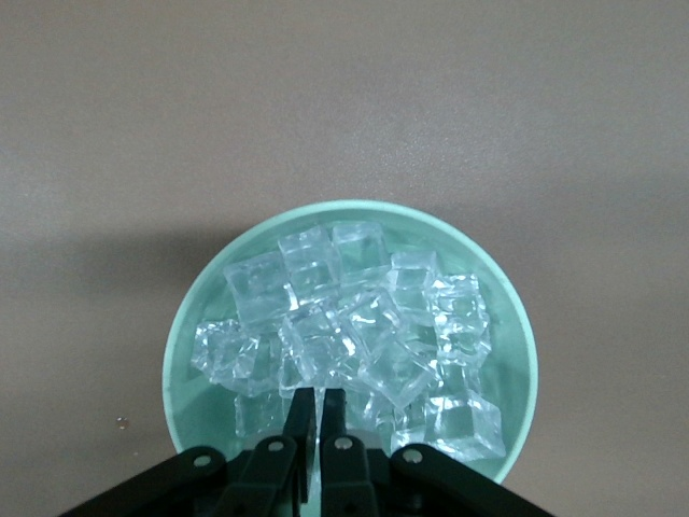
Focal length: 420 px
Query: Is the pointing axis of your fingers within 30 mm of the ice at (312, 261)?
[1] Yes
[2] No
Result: 2
